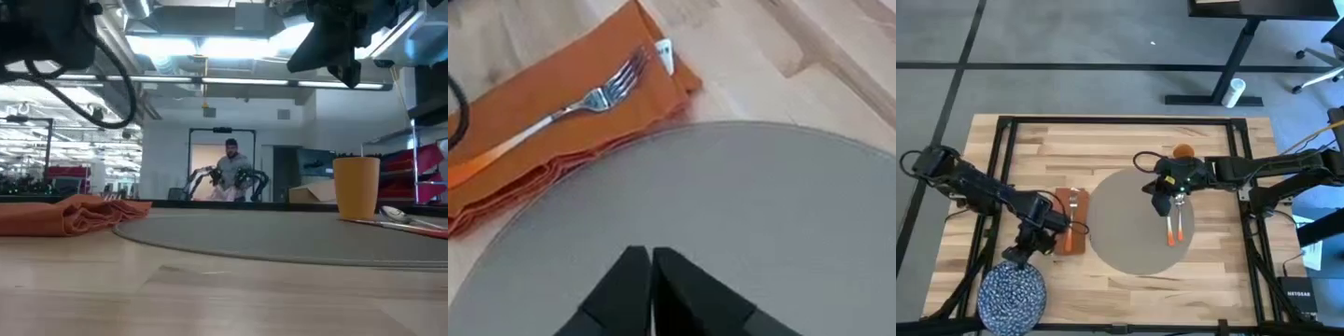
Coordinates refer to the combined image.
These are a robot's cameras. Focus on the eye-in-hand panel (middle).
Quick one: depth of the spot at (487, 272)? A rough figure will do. 34 cm
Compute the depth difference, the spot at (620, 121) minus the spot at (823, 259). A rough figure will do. 8 cm
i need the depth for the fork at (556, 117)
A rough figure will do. 38 cm
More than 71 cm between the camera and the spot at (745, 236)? no
